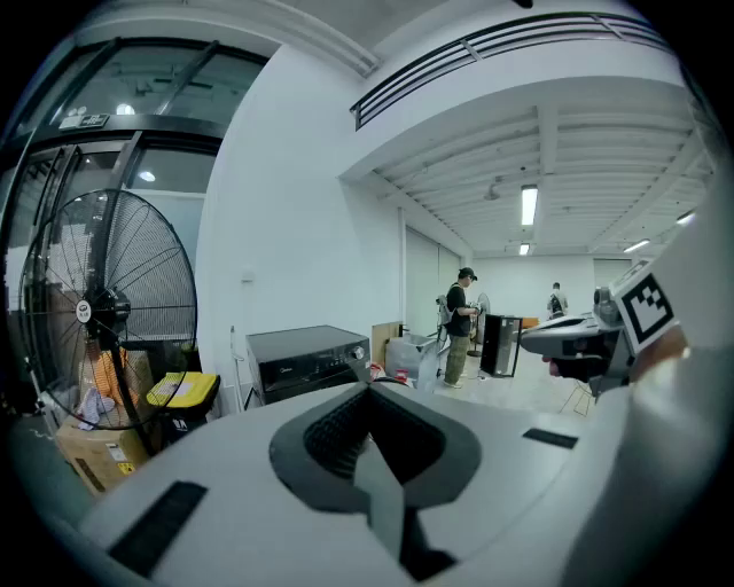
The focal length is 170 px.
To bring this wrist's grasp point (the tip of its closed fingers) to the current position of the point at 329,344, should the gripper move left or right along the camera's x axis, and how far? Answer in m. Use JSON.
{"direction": "left", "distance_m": 0.183}

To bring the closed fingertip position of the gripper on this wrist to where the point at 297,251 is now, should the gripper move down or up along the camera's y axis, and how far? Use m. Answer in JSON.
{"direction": "up", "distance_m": 0.431}

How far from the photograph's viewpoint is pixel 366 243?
2.00 meters

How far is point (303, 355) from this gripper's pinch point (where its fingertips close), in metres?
0.68

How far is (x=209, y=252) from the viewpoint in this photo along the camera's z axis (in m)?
0.96

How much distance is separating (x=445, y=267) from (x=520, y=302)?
7.949 feet

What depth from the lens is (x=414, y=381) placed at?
1.83 metres

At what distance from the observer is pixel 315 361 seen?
0.73 m

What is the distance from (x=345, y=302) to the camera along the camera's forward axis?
5.956ft

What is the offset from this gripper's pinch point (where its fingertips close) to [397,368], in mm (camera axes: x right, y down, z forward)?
(403, 877, 1964)

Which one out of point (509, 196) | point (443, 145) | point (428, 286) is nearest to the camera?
point (443, 145)

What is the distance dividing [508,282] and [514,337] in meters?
2.52

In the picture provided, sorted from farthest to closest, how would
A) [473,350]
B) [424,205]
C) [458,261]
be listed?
[458,261] → [473,350] → [424,205]

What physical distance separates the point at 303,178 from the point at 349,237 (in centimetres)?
75.9

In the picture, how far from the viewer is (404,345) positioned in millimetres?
2009

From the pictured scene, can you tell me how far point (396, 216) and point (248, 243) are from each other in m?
2.01

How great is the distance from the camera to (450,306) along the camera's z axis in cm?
214.8

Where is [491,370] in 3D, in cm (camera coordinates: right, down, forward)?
(220.3, 132.6, 249.5)

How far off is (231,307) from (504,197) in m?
3.63

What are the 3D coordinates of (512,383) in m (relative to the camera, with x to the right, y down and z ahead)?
(2.299, 1.387, 2.057)

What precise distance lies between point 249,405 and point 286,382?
2.064 feet

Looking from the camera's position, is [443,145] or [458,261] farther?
[458,261]

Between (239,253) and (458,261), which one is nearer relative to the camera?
(239,253)

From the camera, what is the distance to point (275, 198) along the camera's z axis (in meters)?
1.27

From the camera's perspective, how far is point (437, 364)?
2.19 meters

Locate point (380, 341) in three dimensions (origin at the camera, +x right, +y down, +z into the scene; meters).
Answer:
(0.198, 0.593, 2.180)

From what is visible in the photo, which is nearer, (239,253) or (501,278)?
(239,253)
